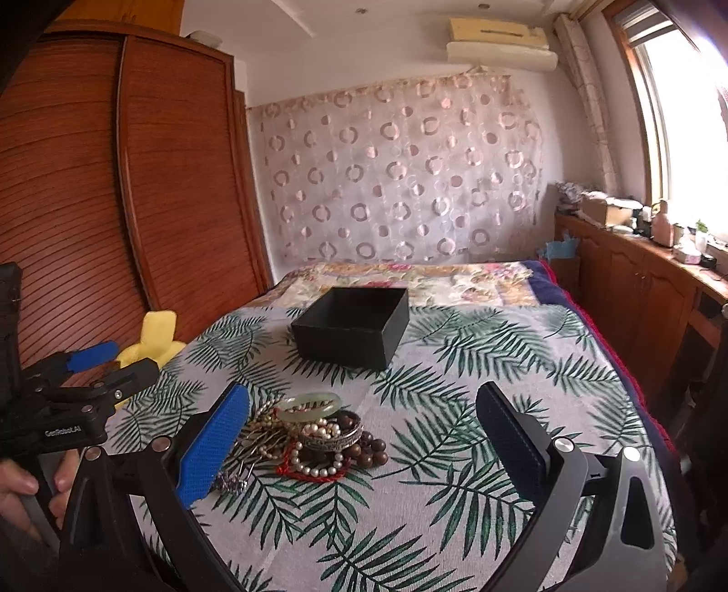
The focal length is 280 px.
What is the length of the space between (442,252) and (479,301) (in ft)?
3.800

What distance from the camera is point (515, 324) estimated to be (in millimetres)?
380

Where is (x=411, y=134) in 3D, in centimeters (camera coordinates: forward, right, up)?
(179.1, 36.3, 129.0)

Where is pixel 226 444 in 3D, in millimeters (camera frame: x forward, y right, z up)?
(87, -51, -51)

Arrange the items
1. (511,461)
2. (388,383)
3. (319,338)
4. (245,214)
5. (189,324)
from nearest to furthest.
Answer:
(511,461), (388,383), (319,338), (189,324), (245,214)

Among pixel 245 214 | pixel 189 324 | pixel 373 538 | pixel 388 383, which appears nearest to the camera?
pixel 373 538

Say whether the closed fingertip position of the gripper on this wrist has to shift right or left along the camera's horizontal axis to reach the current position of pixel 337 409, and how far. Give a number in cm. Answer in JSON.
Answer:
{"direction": "left", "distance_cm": 2.6}

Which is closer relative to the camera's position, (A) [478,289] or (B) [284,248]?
(A) [478,289]

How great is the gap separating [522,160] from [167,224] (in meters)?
2.253

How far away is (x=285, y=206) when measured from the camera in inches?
88.31

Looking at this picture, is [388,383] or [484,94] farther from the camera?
[484,94]

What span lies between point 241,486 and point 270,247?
2.456 metres

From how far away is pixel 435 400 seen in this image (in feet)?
0.912

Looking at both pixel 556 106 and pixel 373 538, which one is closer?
pixel 373 538

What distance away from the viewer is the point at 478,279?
1280mm

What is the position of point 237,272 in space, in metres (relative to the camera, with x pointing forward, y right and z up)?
(1.312, -0.633, 0.175)

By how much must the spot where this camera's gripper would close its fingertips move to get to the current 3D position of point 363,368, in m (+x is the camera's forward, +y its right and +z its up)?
(0.216, -0.001, -0.040)

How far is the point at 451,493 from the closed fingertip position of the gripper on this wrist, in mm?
139

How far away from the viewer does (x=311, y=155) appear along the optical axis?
2.009m

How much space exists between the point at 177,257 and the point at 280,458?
39.86 inches

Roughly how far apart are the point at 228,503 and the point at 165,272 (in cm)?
97.6

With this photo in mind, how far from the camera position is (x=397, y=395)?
293mm

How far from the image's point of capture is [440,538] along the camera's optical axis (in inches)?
5.66

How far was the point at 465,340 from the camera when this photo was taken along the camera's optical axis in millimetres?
365

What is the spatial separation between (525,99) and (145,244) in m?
2.521

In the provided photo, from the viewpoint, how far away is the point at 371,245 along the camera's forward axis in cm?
224.8

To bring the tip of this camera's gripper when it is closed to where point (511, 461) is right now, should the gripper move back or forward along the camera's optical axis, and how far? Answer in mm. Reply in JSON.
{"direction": "back", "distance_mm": 57}
